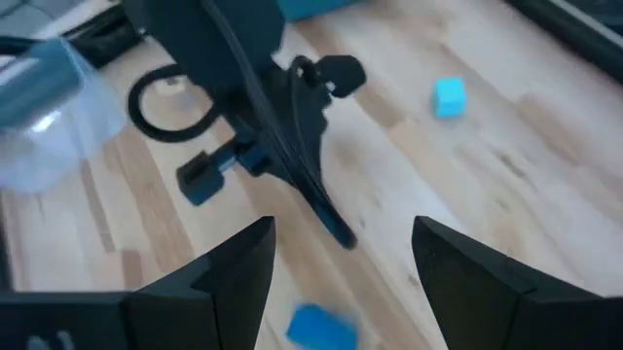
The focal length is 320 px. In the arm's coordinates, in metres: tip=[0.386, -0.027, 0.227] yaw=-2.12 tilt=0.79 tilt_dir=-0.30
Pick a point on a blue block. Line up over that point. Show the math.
Blue block: at (451, 98)
Going straight down, the gripper lands at: (381, 286)
Gap right in the image ~ 0.089 m
Gap up in the image ~ 0.187 m
Image right, in the arm's axes = (cos(yaw), sin(yaw)) = (cos(-2.12), sin(-2.12)) = (-0.522, -0.853)
Image up, in the arm's axes = (-sin(yaw), cos(yaw)) = (0.853, -0.522)
Move = gap right * image right + gap up * image up = 0.089 * (-0.522, -0.853) + 0.187 * (0.853, -0.522) = (0.113, -0.174) m
New position = tip + move = (0.386, -0.027) + (0.113, -0.174) = (0.499, -0.201) m
Length of the move = sqrt(0.113**2 + (-0.174)**2) = 0.207 m
Lined up to begin with (within 0.02 m)? 0.207 >= 0.02, so no
